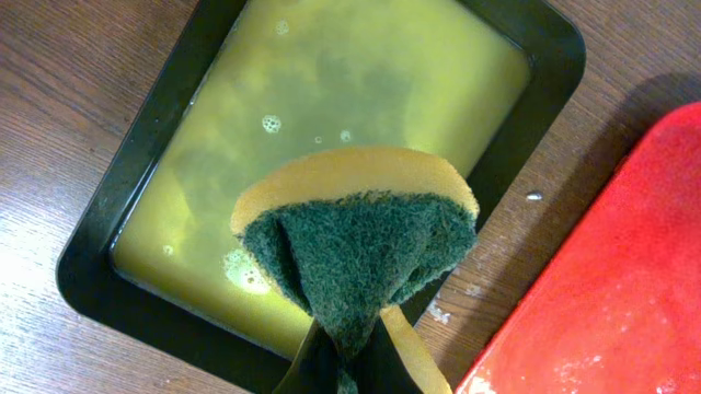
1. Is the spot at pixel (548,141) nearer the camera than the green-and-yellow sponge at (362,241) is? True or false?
false
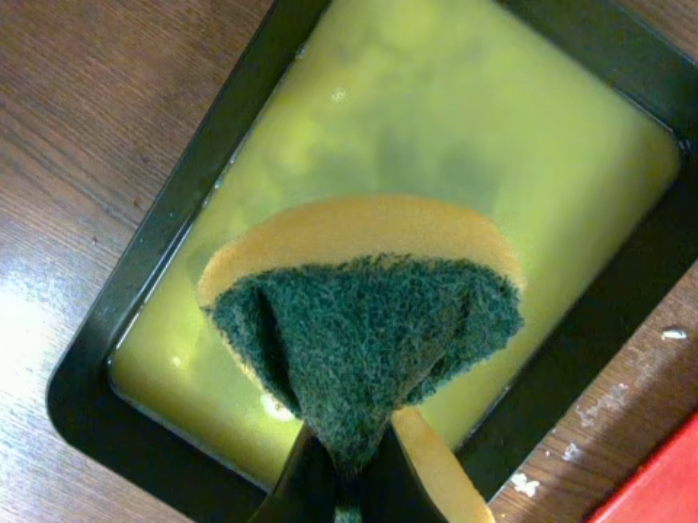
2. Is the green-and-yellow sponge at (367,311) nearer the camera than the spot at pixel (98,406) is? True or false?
true
